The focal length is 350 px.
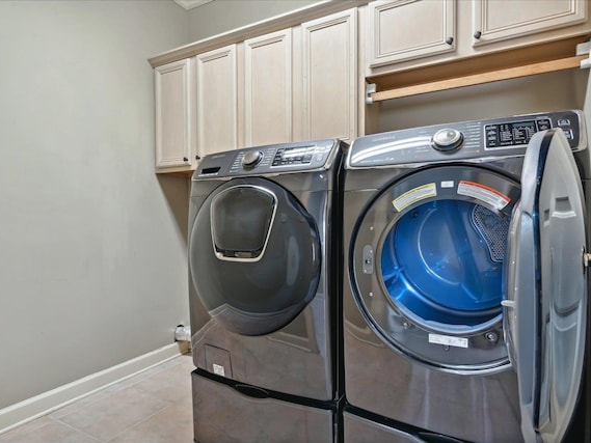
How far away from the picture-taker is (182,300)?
271 cm

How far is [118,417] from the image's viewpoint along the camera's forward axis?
1.82 metres

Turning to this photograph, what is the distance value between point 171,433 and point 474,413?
4.55 ft

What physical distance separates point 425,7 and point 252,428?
6.35 ft

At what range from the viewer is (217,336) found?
1.45m

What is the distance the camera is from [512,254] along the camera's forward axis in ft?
1.80

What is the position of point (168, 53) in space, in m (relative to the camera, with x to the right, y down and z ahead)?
(-0.84, -1.12, 2.33)

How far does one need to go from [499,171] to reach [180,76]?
6.89 feet

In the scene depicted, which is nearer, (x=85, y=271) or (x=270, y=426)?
(x=270, y=426)

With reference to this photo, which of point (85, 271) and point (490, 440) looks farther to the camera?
point (85, 271)

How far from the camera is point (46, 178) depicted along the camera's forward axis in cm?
193

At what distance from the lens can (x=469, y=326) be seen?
3.25 feet

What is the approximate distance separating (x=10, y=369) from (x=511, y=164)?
7.79 ft

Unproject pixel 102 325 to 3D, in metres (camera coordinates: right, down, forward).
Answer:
(-1.19, 0.64, 2.19)

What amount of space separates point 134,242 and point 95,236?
0.26 m

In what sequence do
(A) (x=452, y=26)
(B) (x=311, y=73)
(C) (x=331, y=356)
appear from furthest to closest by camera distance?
(B) (x=311, y=73)
(A) (x=452, y=26)
(C) (x=331, y=356)

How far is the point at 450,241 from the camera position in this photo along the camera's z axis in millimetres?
1089

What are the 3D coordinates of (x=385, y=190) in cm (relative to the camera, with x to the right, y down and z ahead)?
(29, -10, 109)

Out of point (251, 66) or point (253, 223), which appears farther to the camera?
point (251, 66)

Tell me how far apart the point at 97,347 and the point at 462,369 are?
6.86ft

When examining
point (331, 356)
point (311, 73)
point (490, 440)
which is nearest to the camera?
point (490, 440)

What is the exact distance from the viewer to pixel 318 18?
182cm

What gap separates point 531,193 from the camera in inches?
18.7
